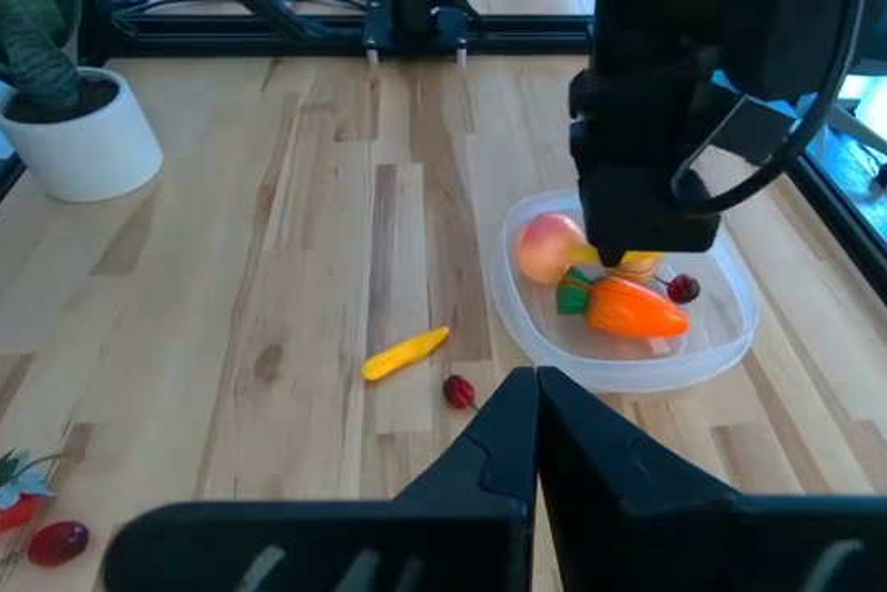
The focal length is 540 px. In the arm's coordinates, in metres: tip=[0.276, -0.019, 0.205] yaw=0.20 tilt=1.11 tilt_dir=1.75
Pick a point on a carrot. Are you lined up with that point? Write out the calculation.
Carrot: pixel (628, 311)
Spot straight below the gripper: below the picture
Gap right in the picture ≈ 0.092 m
Gap up in the picture ≈ 0.181 m
Picture right, in the arm's axes = (cos(yaw), sin(yaw)) = (cos(0.20), sin(0.20)) = (0.980, 0.199)
Picture up, in the arm's axes = (-sin(yaw), cos(yaw)) = (-0.199, 0.980)
Move = gap right · picture right + gap up · picture up = 0.092 · (0.980, 0.199) + 0.181 · (-0.199, 0.980) = (0.054, 0.196) m
Target = tip + move = (0.276, -0.019) + (0.054, 0.196) = (0.330, 0.177) m
Distance to move = √(0.054² + 0.196²) = 0.203 m
Lined up (within 0.02 m)? 0.203 ≥ 0.02, so no
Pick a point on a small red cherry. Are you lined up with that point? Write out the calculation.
Small red cherry: pixel (459, 393)
Spot straight below the gripper: below the picture
Gap right in the picture ≈ -0.021 m
Gap up in the picture ≈ 0.125 m
Picture right, in the arm's axes = (cos(yaw), sin(yaw)) = (cos(0.20), sin(0.20)) = (0.980, 0.199)
Picture up, in the arm's axes = (-sin(yaw), cos(yaw)) = (-0.199, 0.980)
Move = gap right · picture right + gap up · picture up = -0.021 · (0.980, 0.199) + 0.125 · (-0.199, 0.980) = (-0.045, 0.118) m
Target = tip + move = (0.276, -0.019) + (-0.045, 0.118) = (0.231, 0.099) m
Distance to move = √((-0.045)² + 0.118²) = 0.126 m
Lined up (within 0.02 m)? 0.126 ≥ 0.02, so no
